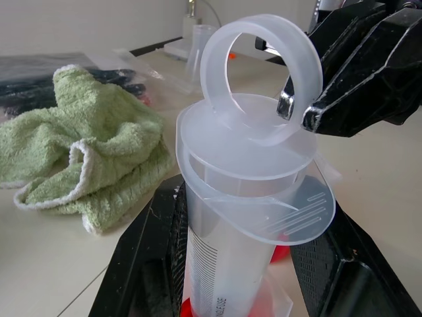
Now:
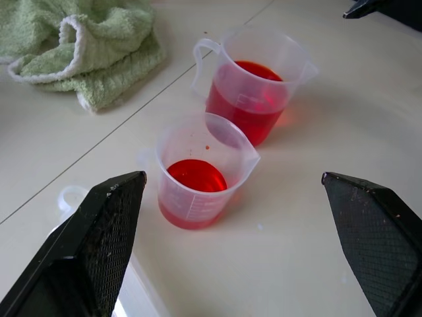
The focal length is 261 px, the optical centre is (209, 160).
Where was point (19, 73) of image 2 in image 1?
[24, 200]
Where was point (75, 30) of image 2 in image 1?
[83, 154]
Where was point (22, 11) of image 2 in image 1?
[38, 137]
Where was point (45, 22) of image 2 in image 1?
[57, 145]
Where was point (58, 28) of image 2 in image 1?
[69, 150]
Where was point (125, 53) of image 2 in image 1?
[134, 165]
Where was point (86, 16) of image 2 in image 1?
[95, 139]
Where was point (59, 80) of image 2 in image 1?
[64, 204]
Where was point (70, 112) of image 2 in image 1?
[74, 236]
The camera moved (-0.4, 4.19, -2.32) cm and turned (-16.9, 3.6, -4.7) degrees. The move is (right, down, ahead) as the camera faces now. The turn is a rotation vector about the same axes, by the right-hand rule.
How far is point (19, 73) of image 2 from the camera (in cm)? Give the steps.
In image 1: (24, 200)
Lens distortion: small
Corrected for the turn = (24, 200) rotated by (16.9, -3.6, 4.7) degrees = (-3, 106)
Parallax in y = 106 - 73 = 33 px
Pixels from centre = 106 - 160 = -54 px
Depth = (focal length * move down - pixels from centre * move ahead) / parallax = (261 * 4.19 - (-54) * (-2.32)) / 33 = (1093.59 - 125.28) / 33 = 968.31 / 33 = 29.3 cm
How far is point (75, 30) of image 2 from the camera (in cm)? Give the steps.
In image 1: (83, 154)
Lens distortion: small
Corrected for the turn = (83, 154) rotated by (16.9, -3.6, 4.7) degrees = (58, 60)
Parallax in y = 60 - 30 = 30 px
Pixels from centre = 60 - 160 = -100 px
Depth = (focal length * move down - pixels from centre * move ahead) / parallax = (261 * 4.19 - (-100) * (-2.32)) / 30 = (1093.59 - 232) / 30 = 861.59 / 30 = 28.7 cm
